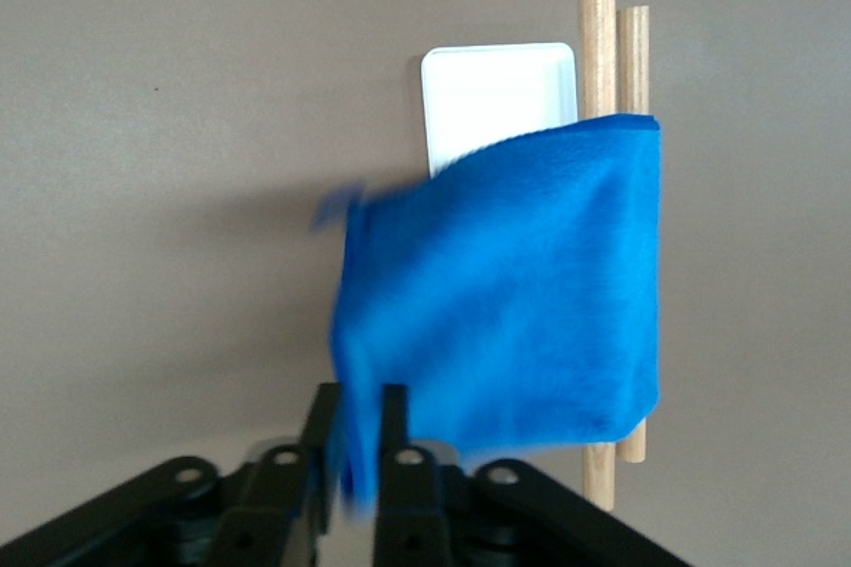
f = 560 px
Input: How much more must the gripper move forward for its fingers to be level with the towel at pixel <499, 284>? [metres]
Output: 0.012 metres.
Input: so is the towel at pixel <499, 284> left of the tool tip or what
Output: No.
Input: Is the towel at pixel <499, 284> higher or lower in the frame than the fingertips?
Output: Higher.
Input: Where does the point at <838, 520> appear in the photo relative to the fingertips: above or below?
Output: Below.
